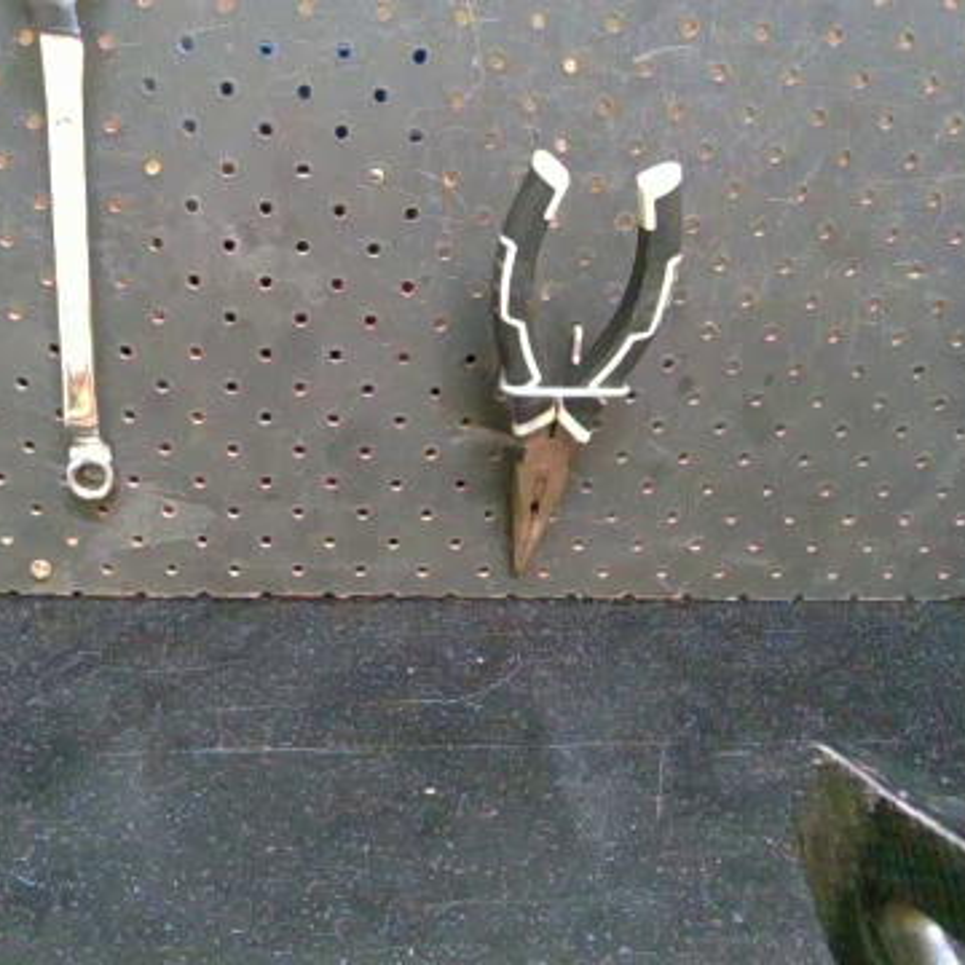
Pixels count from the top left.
the wrench at column 71, row 245 from fingertips, gripper axes (inches; count right and down and forward as positive) ... [-4, -1, 9]
